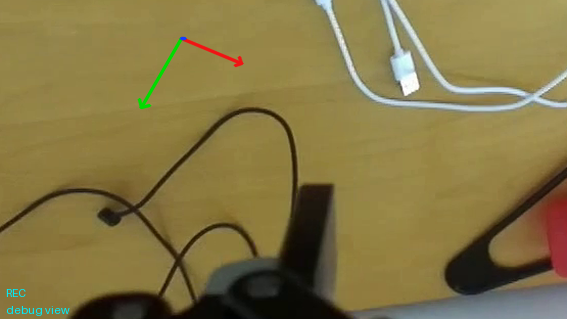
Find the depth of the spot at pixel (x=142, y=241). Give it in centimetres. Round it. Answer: 60
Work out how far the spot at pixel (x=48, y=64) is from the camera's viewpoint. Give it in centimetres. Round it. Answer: 52
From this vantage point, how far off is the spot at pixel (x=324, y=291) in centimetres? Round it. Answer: 13
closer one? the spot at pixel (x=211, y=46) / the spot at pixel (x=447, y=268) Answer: spot at pixel (x=211, y=46)
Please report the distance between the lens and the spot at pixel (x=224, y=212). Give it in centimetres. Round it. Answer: 58
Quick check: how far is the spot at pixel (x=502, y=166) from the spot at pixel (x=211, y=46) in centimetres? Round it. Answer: 23
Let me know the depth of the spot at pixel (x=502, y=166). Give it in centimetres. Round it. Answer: 55
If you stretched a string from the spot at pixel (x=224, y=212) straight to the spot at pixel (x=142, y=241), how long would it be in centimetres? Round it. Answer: 7
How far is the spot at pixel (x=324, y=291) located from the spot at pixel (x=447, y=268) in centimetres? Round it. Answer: 50
